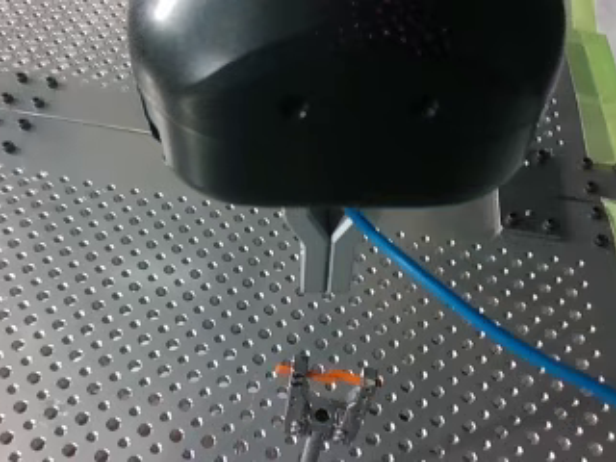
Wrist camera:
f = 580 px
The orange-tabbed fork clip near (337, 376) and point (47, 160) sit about 0.375 metres from each other.
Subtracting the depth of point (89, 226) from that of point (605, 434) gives -0.070 metres.
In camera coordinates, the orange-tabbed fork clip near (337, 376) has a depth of 0.218 metres.
